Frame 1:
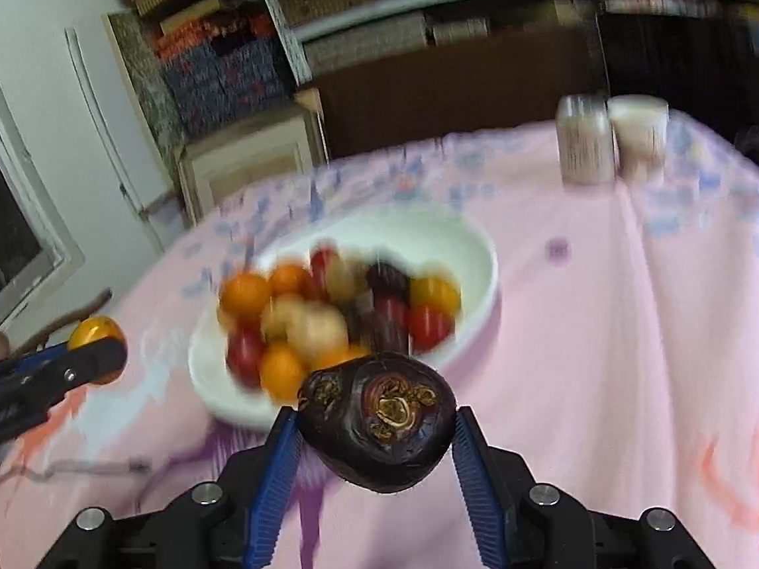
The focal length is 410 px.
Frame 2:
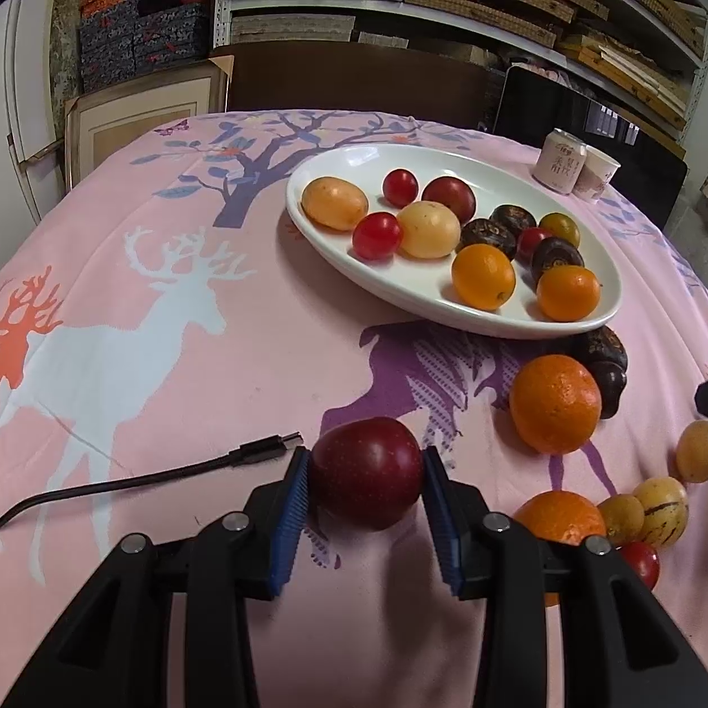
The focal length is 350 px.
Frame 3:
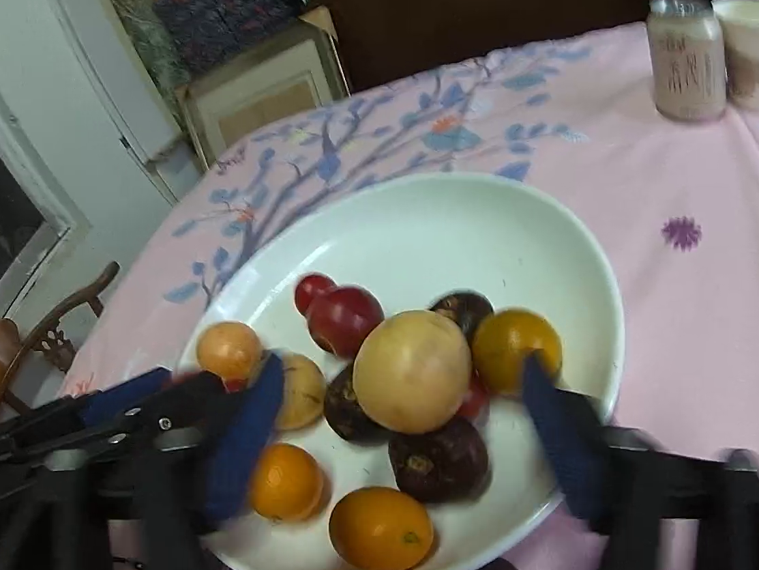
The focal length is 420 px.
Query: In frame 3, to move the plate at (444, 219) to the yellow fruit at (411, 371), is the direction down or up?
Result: down
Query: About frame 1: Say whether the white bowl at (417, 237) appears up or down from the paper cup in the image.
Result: down
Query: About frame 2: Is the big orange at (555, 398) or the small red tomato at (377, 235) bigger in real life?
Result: the big orange
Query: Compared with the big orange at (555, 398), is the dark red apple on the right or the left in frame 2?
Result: left
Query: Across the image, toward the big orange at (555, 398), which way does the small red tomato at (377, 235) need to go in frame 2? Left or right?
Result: right
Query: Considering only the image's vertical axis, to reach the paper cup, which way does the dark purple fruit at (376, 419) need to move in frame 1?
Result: up
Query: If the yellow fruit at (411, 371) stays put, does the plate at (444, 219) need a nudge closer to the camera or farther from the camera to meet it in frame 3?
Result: closer
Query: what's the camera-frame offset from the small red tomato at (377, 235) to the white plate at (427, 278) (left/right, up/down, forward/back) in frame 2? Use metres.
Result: 0.031 meters to the right, then 0.021 meters down, then 0.016 meters forward
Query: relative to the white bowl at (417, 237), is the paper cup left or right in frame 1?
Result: right
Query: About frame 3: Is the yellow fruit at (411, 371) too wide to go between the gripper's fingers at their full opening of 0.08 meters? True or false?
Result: false
